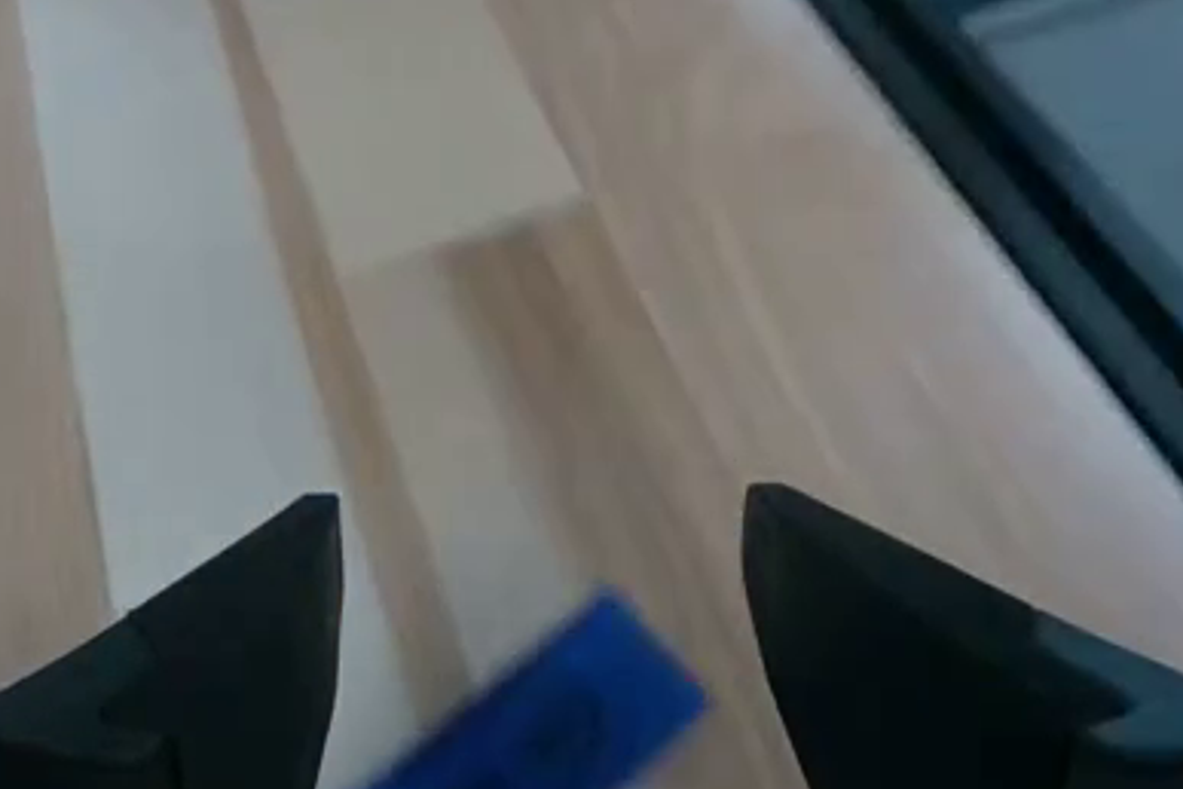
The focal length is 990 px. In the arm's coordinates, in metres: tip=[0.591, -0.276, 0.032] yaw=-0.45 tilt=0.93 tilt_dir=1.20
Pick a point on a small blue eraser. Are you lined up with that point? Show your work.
Small blue eraser: at (512, 775)
Going straight down, the gripper lands at: (547, 609)
Offset right in the image ~ -0.005 m
Offset up in the image ~ -0.021 m
Image right, in the arm's axes = (cos(yaw), sin(yaw)) = (cos(-0.45), sin(-0.45)) = (0.900, -0.435)
Image up, in the arm's axes = (-sin(yaw), cos(yaw)) = (0.435, 0.900)
Move = offset right * image right + offset up * image up = -0.005 * (0.900, -0.435) + (-0.021) * (0.435, 0.900) = (-0.014, -0.017) m
Target = tip + move = (0.591, -0.276) + (-0.014, -0.017) = (0.577, -0.293) m
Distance to move = sqrt((-0.014)**2 + (-0.017)**2) = 0.022 m
Lined up (within 0.02 m)? 0.022 >= 0.02, so no
